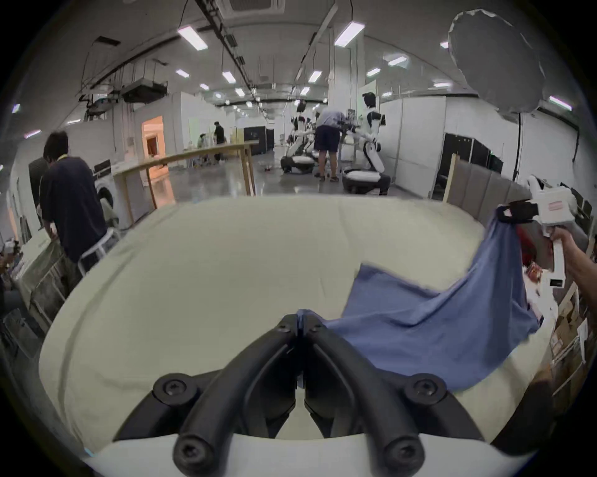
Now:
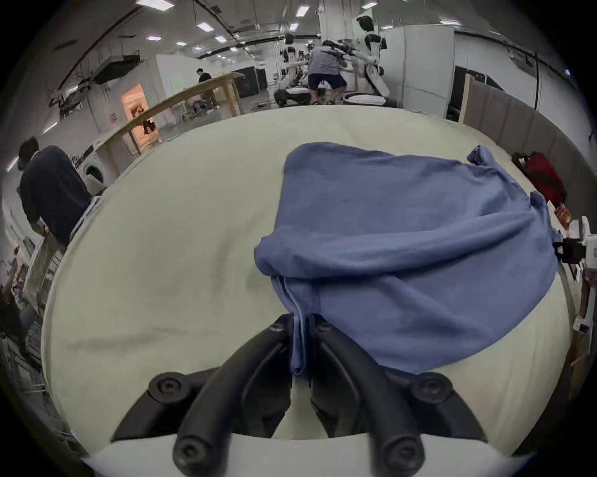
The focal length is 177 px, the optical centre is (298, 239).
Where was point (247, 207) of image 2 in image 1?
[286, 309]
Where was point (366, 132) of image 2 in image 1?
[362, 240]
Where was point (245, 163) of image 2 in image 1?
[277, 267]
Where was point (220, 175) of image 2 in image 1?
[260, 274]
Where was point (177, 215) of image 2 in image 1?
[231, 303]
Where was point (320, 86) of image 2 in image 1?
[323, 155]
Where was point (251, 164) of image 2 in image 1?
[282, 269]
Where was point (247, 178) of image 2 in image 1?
[281, 283]
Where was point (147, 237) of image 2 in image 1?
[206, 315]
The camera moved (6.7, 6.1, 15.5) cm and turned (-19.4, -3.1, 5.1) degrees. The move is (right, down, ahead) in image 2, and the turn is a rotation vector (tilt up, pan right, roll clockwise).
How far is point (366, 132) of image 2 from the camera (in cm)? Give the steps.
Same point in image 1: (362, 240)
Lens distortion: too large to triangulate
Depth by eye ≈ 36.2 cm
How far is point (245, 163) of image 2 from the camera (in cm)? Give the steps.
Same point in image 1: (277, 267)
Lens distortion: too large to triangulate
Depth by eye ≈ 29.5 cm
